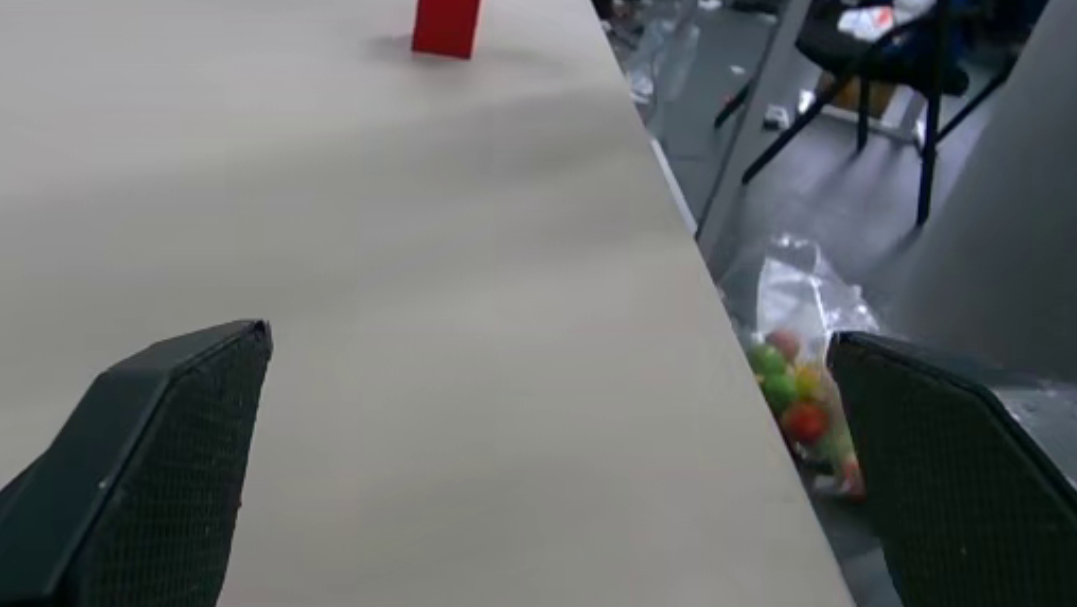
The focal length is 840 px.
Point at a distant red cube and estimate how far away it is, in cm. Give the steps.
Pixel: (448, 7)
Opposite edges: (416, 4), (479, 13)
Span in pixels = sqrt((479 - 416)**2 + (13 - 4)**2) = 64 px
Real span ~ 2.8 cm
Depth = focal length * real span / span in pixels = 840 * 2.8 / 64 = 36.8 cm
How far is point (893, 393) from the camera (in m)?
0.089
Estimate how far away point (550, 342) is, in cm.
21.4
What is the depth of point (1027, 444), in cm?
6.9
